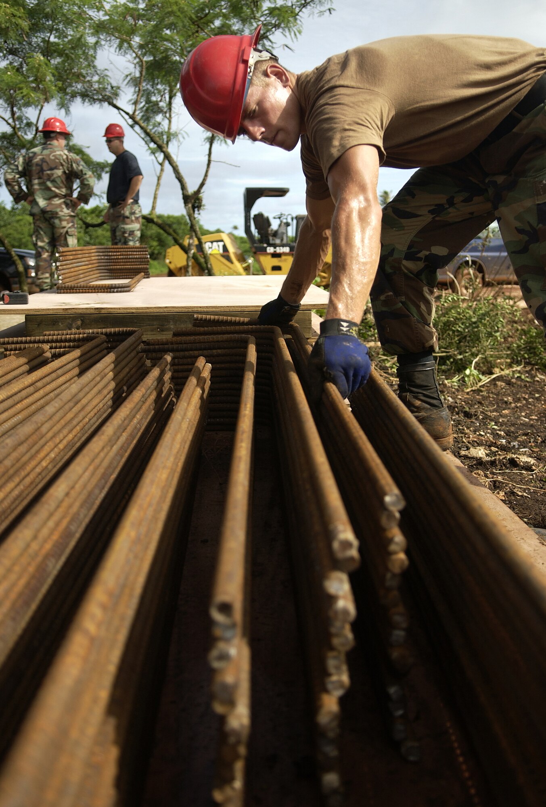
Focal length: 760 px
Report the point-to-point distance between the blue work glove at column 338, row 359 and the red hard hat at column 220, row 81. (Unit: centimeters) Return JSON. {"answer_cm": 83}
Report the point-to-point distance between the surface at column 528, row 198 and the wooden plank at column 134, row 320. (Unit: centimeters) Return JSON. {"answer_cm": 141}
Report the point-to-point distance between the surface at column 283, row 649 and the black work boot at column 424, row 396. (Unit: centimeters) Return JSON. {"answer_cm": 119}
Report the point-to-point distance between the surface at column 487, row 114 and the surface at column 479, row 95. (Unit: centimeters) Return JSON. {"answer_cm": 5}
